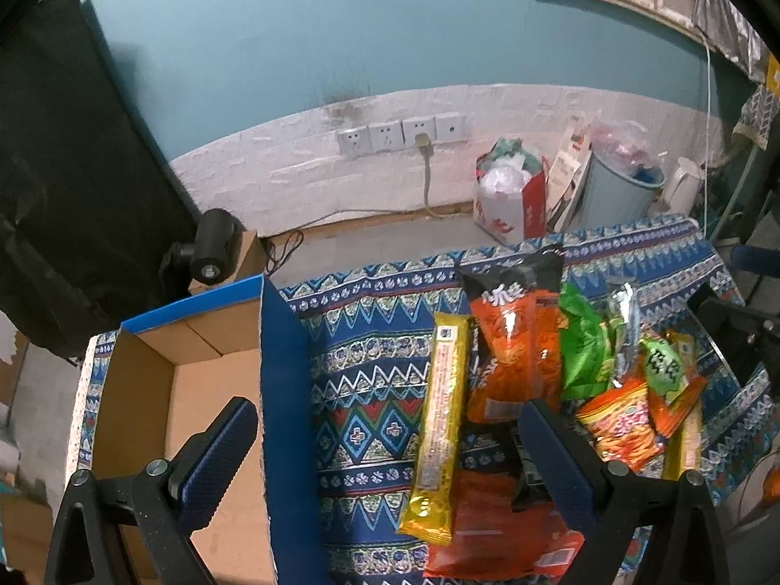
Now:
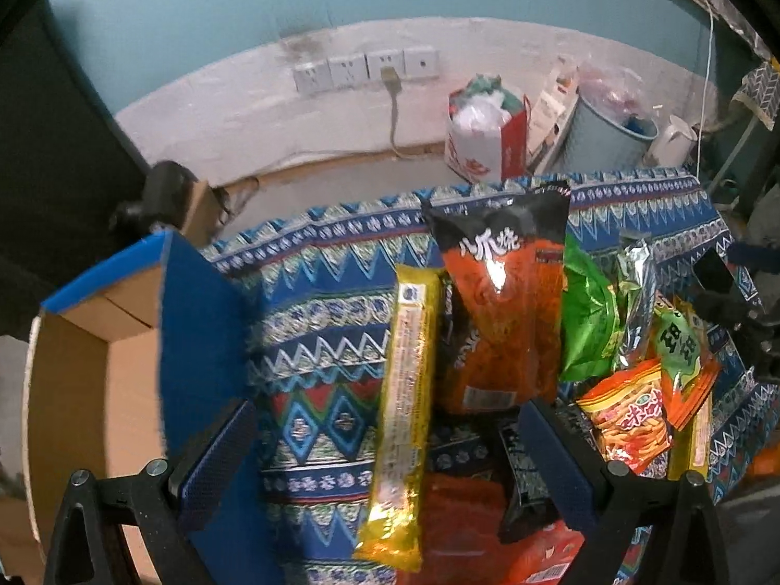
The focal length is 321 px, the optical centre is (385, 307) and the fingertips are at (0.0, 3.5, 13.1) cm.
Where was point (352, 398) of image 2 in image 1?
[400, 411]
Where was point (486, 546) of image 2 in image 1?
[503, 529]
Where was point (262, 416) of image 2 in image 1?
[323, 427]
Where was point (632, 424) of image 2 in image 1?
[623, 431]
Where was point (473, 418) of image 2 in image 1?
[492, 427]
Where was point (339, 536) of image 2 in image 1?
[384, 521]
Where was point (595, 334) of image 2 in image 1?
[589, 361]
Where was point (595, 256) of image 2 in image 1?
[596, 301]
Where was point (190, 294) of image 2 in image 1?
[275, 327]
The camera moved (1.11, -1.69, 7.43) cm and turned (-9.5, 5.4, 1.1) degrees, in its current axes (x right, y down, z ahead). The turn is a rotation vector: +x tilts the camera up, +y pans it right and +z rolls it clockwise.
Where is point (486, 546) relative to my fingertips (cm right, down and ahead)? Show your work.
Match in image 1: (503, 529)
Lens distortion: too large to triangulate
Depth by eye ≈ 15.4 cm
Right of the camera ≈ 6.4 cm
Down from the camera ≈ 15.2 cm
Offset = (right, down, depth) - fingertips = (6.4, 15.2, 15.4) - (0.0, 3.5, 13.1) = (6.4, 11.7, 2.3) cm
Between the fingers? no
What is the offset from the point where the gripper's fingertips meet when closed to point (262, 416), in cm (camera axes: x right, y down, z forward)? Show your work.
Match in image 1: (323, 427)
Lens distortion: large, but it mostly cancels out here
Corrected for the turn = (323, 427) rotated by (9.5, -5.4, -1.1) degrees = (296, 373)
Shift in y = 373 - 416 = -43 px
Pixels from centre = 373 - 307 = 66 px
Depth = (focal length × move down - pixels from centre × move ahead) / shift = (321 × (-1.69) - 66 × 7.43) / (-43) = (-542.49 - 490.38) / (-43) = -1032.87 / (-43) = 24.0 cm
Right of the camera ≈ -10.2 cm
Down from the camera ≈ 9.0 cm
Offset = (right, down, depth) - fingertips = (-10.2, 9.0, 24.0) - (0.0, 3.5, 13.1) = (-10.2, 5.5, 10.9) cm
Between the fingers? no
